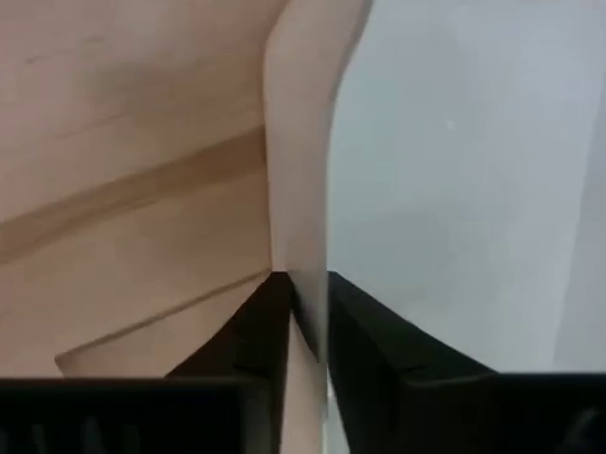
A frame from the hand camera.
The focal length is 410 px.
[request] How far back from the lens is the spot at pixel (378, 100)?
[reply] 12.7 centimeters
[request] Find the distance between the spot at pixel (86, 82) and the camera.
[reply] 10.5 centimeters
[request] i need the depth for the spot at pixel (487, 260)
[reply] 15.8 centimeters
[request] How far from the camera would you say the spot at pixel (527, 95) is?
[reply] 14.5 centimeters
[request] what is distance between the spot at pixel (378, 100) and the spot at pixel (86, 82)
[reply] 8.3 centimeters
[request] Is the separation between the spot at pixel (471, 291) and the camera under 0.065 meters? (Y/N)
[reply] N
